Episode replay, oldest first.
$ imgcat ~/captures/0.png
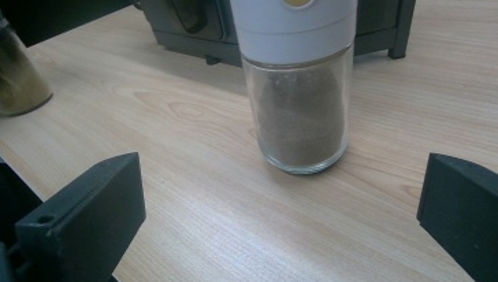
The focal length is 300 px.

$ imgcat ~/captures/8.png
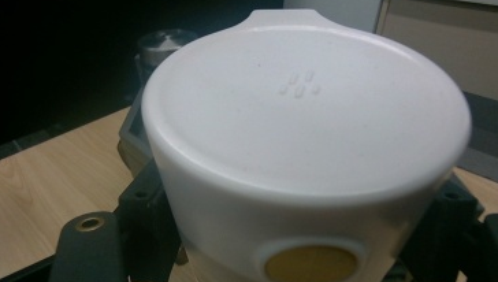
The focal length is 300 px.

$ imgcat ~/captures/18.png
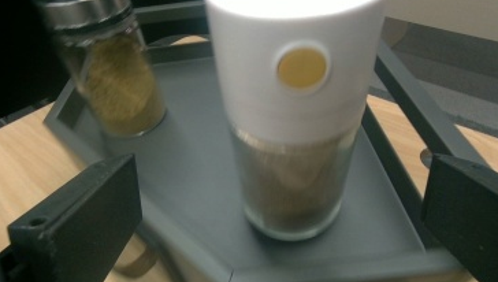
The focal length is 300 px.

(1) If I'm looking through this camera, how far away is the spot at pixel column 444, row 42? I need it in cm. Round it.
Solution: roughly 183 cm
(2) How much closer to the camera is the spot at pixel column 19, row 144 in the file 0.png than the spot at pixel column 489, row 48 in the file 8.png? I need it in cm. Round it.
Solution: 89 cm
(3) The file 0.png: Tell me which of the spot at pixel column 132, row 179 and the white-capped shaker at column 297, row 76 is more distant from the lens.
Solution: the white-capped shaker at column 297, row 76
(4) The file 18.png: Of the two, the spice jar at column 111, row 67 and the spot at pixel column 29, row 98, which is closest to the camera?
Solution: the spice jar at column 111, row 67
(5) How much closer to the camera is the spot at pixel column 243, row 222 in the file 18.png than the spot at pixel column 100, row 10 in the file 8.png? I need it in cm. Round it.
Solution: 40 cm
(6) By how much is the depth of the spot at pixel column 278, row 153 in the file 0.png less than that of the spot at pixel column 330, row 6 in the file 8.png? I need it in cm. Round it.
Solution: 146 cm
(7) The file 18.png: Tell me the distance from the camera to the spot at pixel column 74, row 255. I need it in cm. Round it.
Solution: roughly 6 cm
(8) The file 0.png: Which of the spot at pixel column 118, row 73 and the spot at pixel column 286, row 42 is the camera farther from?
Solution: the spot at pixel column 118, row 73
